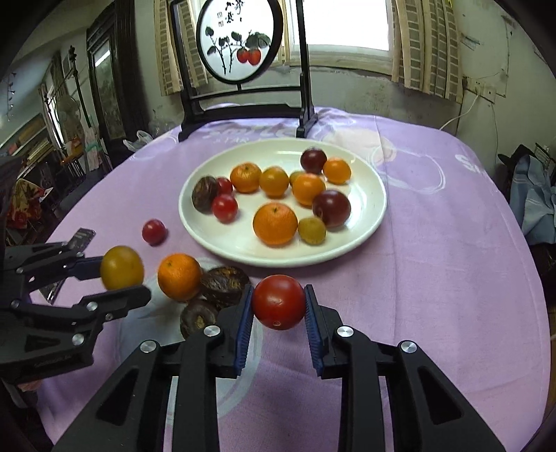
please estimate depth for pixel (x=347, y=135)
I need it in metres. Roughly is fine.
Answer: 0.40 metres, roughly.
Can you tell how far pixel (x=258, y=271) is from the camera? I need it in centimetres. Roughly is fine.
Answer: 21 centimetres from the camera.
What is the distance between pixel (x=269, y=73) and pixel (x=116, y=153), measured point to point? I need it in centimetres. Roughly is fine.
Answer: That's roughly 144 centimetres.
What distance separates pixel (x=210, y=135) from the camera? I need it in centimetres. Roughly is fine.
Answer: About 49 centimetres.
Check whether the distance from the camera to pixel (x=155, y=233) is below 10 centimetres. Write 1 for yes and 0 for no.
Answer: 0
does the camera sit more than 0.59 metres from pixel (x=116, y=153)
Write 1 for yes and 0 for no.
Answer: 1
